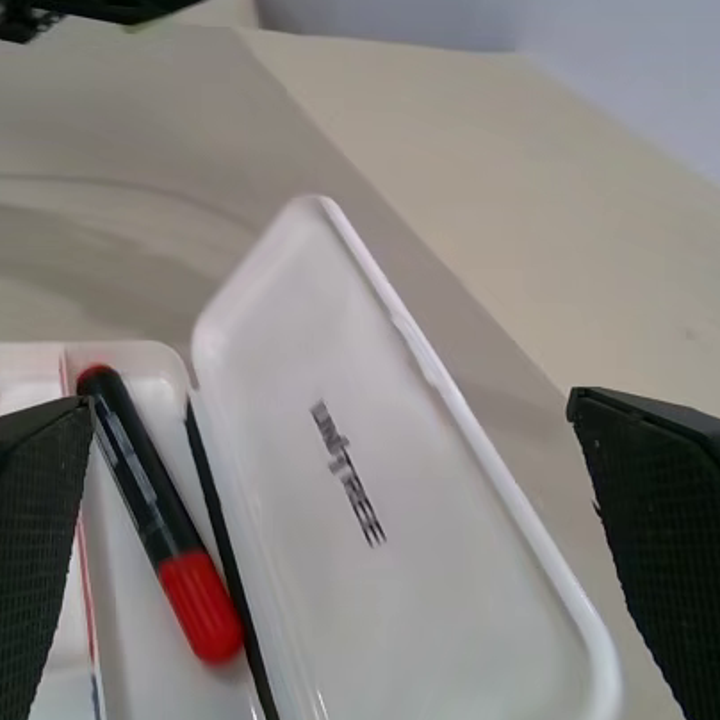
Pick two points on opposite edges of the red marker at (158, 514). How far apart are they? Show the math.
True size ≈ 1.8 cm
Endpoints: (136, 525), (182, 503)
Apparent size = √((182 − 136)² + (525 − 503)²) = 51 px
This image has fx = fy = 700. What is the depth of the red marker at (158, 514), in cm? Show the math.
Depth = focal length × true size / apparent size = 700 × 1.8 / 51 = 24.7 cm
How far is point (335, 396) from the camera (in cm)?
22.8
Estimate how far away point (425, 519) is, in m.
0.186
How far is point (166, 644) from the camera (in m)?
0.229
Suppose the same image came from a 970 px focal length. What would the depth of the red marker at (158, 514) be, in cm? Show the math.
Depth = focal length × true size / apparent size = 970 × 1.8 / 51 = 34.2 cm
